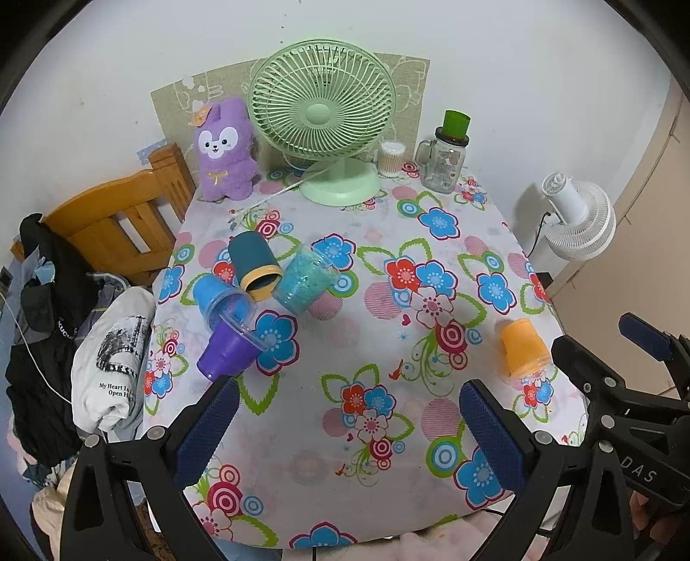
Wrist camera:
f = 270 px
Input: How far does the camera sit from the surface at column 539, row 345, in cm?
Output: 29.7
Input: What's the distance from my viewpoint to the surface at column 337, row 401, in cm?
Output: 32.2
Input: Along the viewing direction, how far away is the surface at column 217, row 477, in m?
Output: 0.260
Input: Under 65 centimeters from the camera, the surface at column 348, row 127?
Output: Yes.
